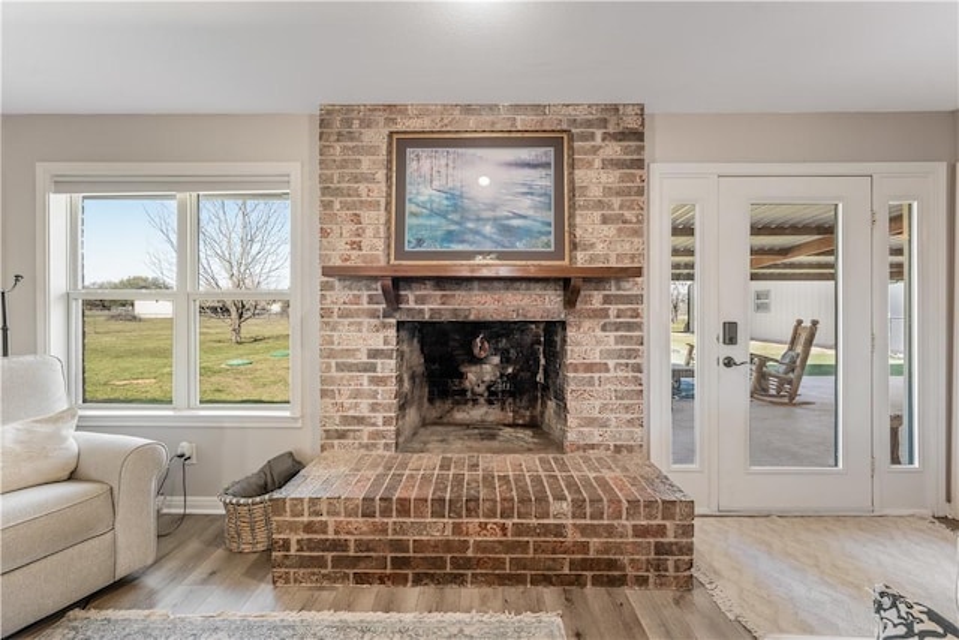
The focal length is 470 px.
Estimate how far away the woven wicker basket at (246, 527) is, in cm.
220.5
